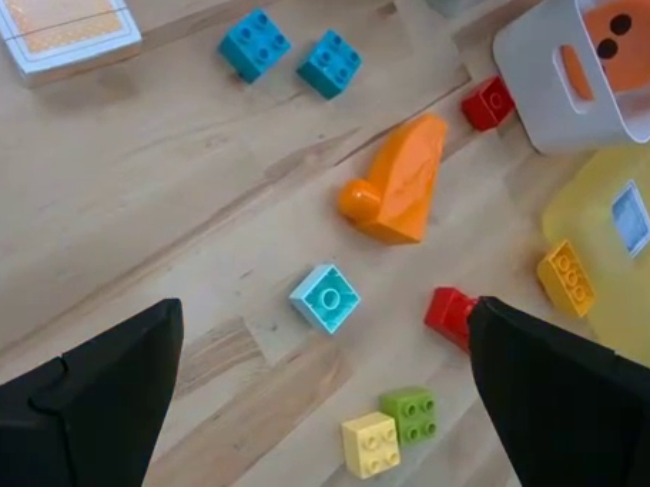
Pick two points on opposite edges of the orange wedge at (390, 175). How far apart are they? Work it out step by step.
Real size ≈ 8.5 cm
Endpoints: (377, 237), (401, 125)
Size in pixels = sqrt((401 - 377)^2 + (237 - 125)^2) = 115 px
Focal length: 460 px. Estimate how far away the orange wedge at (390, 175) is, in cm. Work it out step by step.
Distance from the camera = focal length * real size / size in pixels = 460 * 8.5 / 115 = 34.0 cm
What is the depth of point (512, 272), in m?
0.399
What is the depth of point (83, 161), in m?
0.259
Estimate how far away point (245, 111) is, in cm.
30.4
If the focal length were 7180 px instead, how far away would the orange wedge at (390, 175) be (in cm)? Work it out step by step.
Distance from the camera = focal length * real size / size in pixels = 7180 * 8.5 / 115 = 530.7 cm
